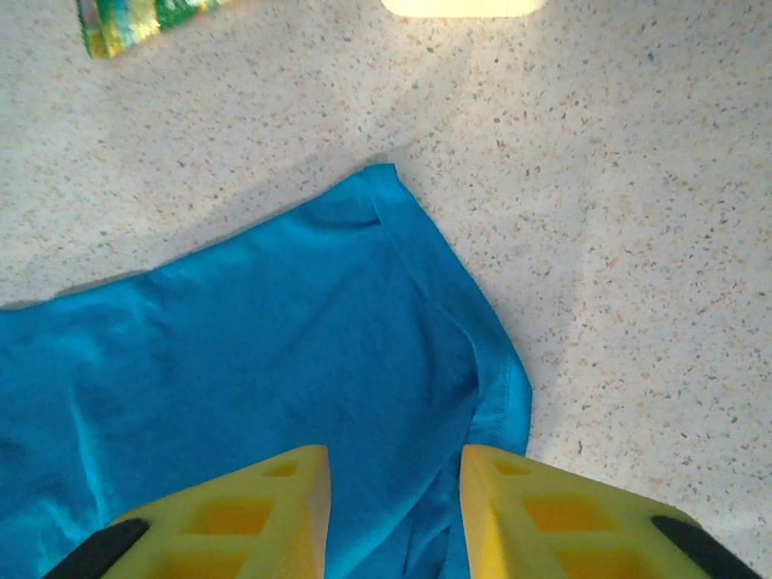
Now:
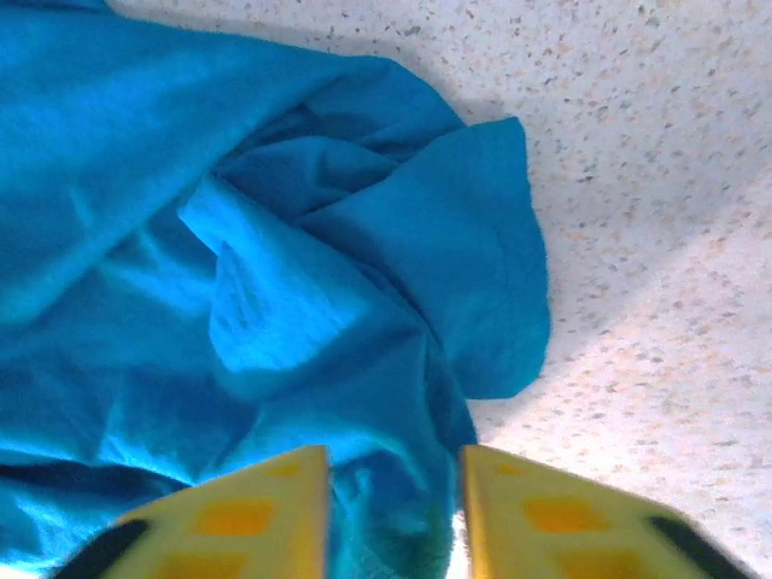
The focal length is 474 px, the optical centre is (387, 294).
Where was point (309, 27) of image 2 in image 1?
[175, 255]
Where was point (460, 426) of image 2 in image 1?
hidden
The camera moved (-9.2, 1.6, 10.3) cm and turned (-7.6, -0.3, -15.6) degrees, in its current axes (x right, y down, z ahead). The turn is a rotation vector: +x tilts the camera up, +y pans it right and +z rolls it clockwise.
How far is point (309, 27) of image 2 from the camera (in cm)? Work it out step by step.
In image 1: (175, 255)
Lens distortion: small
Without the rotation = (175, 255) rotated by (7.6, 0.3, 15.6) degrees = (199, 134)
Disparity in x = 199 − 309 = -110 px
Pixels from centre = 199 − 387 = -188 px
Depth = (focal length × move right − pixels from centre × move ahead) / disparity = (474 × (-9.2) − (-188) × 10.3) / (-110) = (-4360.8 − (-1936.4)) / (-110) = -2424.4 / (-110) = 22.0 cm
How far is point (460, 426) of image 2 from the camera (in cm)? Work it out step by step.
In image 1: hidden, so can't triangulate
Depth ≈ 15.9 cm
